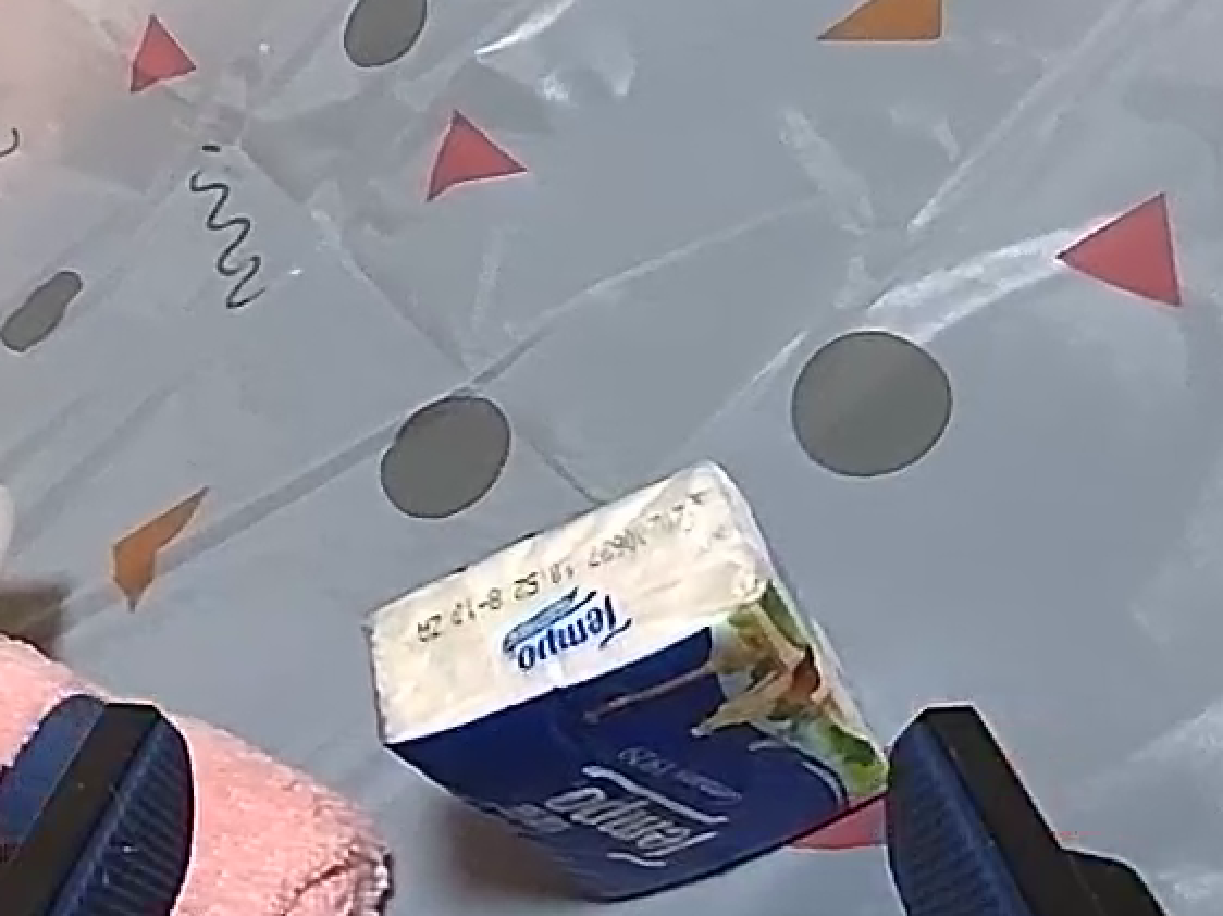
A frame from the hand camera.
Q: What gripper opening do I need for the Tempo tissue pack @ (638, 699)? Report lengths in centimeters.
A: approx. 5cm
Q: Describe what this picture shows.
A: A blue and white Tempo pack sits near two dark gripper fingers on a shiny grey surface printed with coloured shapes, with a pink fuzzy cloth at the lower left.
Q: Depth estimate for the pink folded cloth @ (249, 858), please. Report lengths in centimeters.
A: approx. 21cm
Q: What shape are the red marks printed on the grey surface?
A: The red marks are triangles.
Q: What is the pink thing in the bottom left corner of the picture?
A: It looks like a piece of fuzzy pink cloth.
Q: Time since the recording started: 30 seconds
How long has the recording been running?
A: 30 seconds
